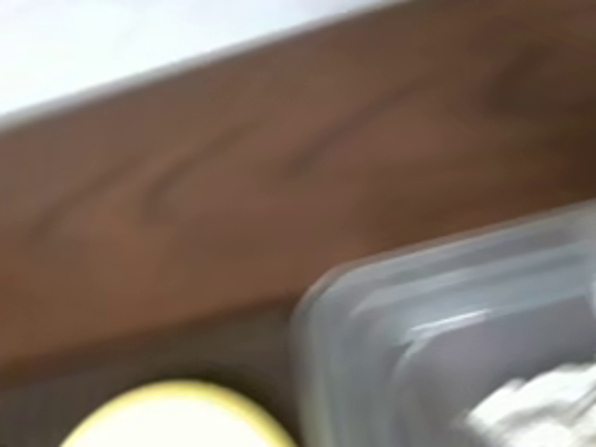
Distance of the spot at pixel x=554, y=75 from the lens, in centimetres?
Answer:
40.8 cm
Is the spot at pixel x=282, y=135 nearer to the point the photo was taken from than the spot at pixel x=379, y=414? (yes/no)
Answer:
no
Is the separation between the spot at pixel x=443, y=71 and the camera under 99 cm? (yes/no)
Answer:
yes
